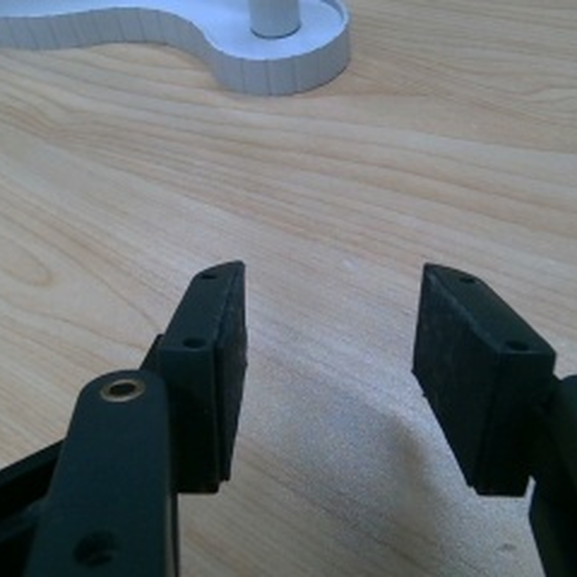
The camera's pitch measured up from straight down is 37°.
